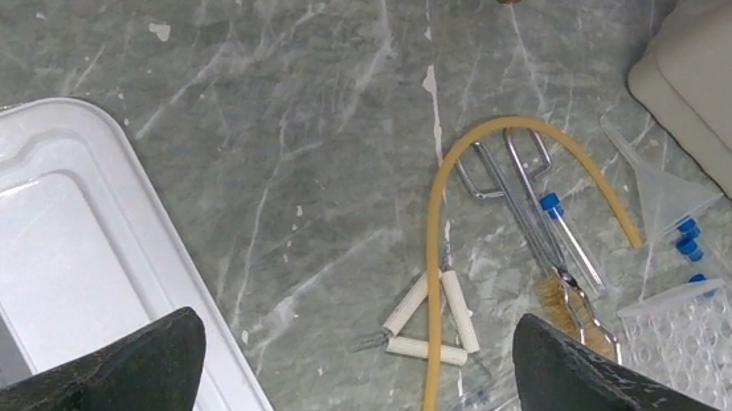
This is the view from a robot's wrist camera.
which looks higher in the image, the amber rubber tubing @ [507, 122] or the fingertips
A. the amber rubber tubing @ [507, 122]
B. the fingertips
A.
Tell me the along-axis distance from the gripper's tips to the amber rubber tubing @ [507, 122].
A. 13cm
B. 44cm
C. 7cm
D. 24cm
D.
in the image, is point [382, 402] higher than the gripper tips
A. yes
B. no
B.
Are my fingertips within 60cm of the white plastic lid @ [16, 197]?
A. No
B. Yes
B.
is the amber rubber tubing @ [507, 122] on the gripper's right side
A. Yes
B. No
A.
